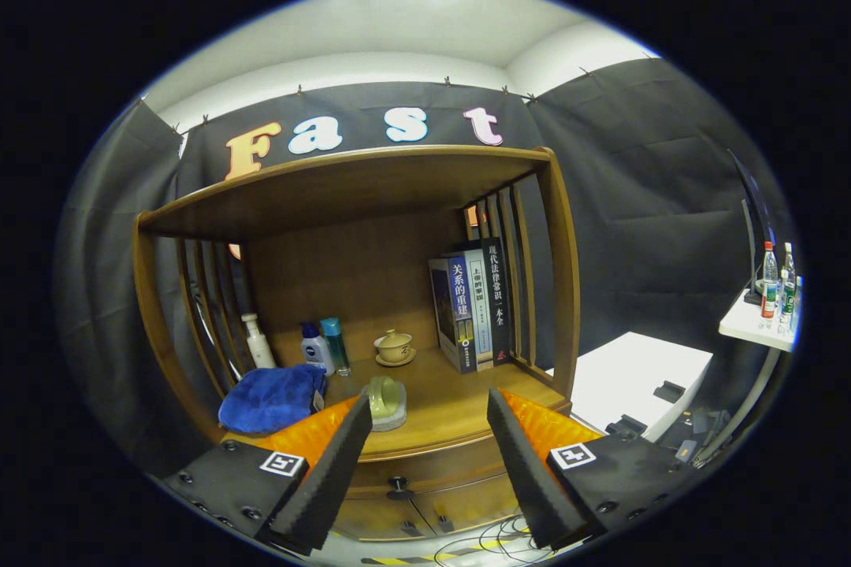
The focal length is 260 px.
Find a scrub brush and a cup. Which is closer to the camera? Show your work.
Scrub brush: at (387, 400), depth ≈ 35.5 cm
Cup: at (395, 346), depth ≈ 52.4 cm
Depths: 35.5 < 52.4
Closer: scrub brush
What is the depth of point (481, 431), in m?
0.295
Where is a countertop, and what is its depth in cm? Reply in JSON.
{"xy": [458, 402], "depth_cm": 37.7}
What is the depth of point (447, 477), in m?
0.282
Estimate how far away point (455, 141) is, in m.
1.086
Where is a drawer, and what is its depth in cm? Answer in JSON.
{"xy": [419, 470], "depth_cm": 26.7}
